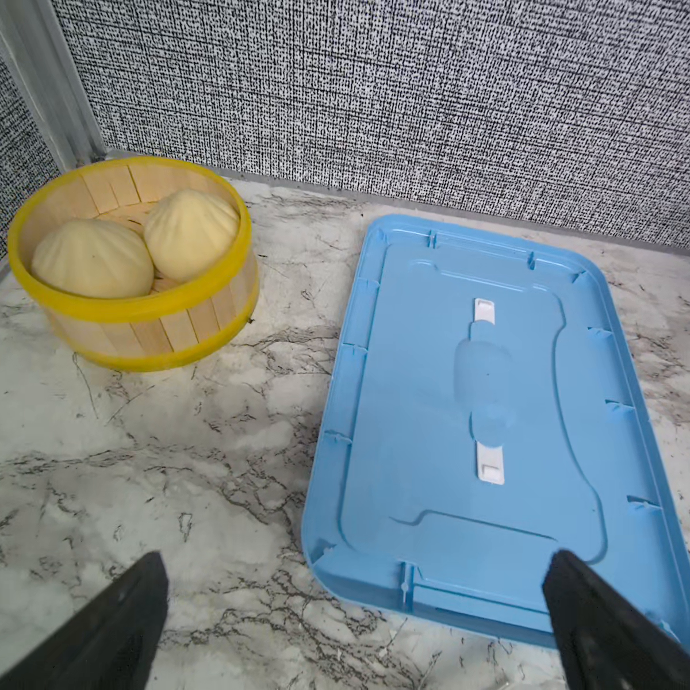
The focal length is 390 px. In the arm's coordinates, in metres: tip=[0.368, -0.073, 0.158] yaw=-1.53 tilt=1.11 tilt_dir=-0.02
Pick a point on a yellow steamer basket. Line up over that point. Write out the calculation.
Yellow steamer basket: pixel (163, 329)
Spot straight below the gripper: (318, 625)
Error right in the image ≈ -0.117 m
Error up in the image ≈ 0.158 m
Image right, in the arm's axes = (cos(yaw), sin(yaw)) = (cos(-1.53), sin(-1.53)) = (0.041, -0.999)
Image up, in the arm's axes = (-sin(yaw), cos(yaw)) = (0.999, 0.041)
Move = error right * image right + error up * image up = -0.117 * (0.041, -0.999) + 0.158 * (0.999, 0.041) = (0.153, 0.123) m
Goal = tip + move = (0.368, -0.073) + (0.153, 0.123) = (0.521, 0.050) m
Length of the move = sqrt(0.153^2 + 0.123^2) = 0.196 m
Lined up already (within 0.02 m)? 0.196 >= 0.02, so no
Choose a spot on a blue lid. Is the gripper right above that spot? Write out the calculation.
Blue lid: pixel (489, 456)
Spot straight below the gripper: (318, 625)
Error right in the image ≈ 0.117 m
Error up in the image ≈ 0.095 m
Image right, in the arm's axes = (cos(yaw), sin(yaw)) = (cos(-1.53), sin(-1.53)) = (0.041, -0.999)
Image up, in the arm's axes = (-sin(yaw), cos(yaw)) = (0.999, 0.041)
Move = error right * image right + error up * image up = 0.117 * (0.041, -0.999) + 0.095 * (0.999, 0.041) = (0.100, -0.113) m
Goal = tip + move = (0.368, -0.073) + (0.100, -0.113) = (0.468, -0.186) m
Length of the move = sqrt(0.100^2 + (-0.113)^2) = 0.151 m
Lined up (within 0.02 m)? 0.151 >= 0.02, so no
